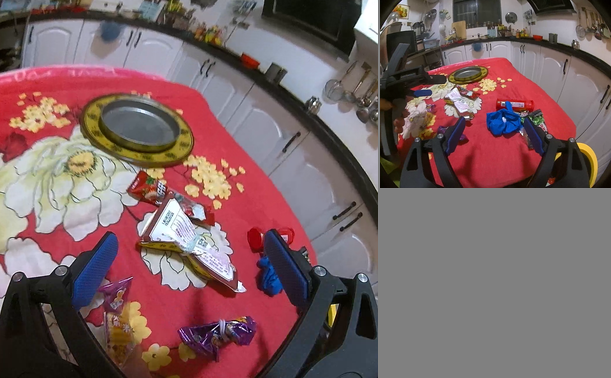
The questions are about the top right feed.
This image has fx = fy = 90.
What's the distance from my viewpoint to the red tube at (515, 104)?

0.210 m

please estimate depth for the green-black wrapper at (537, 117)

0.170 m

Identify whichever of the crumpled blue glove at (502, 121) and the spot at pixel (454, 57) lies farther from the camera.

the spot at pixel (454, 57)

